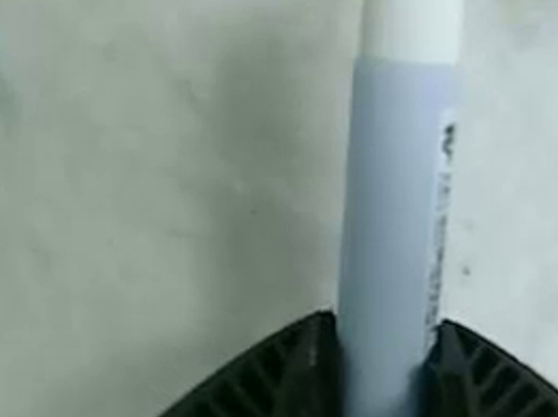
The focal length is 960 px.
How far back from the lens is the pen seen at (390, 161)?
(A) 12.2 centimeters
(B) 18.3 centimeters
A
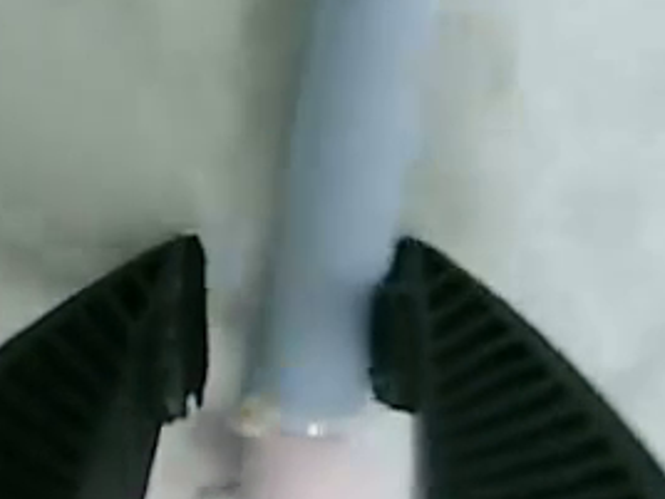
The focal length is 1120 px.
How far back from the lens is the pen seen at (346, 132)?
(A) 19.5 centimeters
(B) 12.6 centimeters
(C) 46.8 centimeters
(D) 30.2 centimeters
B
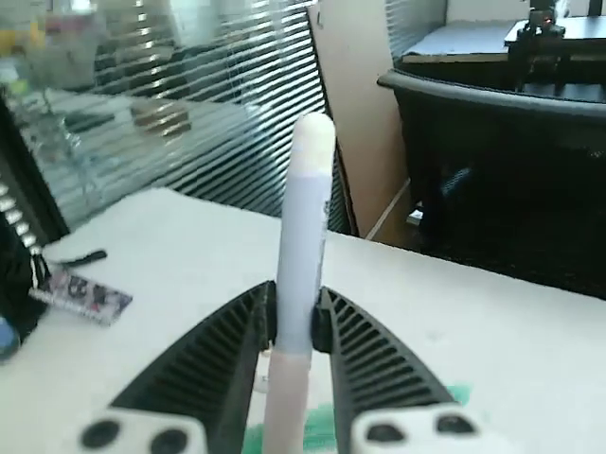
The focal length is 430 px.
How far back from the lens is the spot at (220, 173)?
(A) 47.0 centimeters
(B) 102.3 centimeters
B
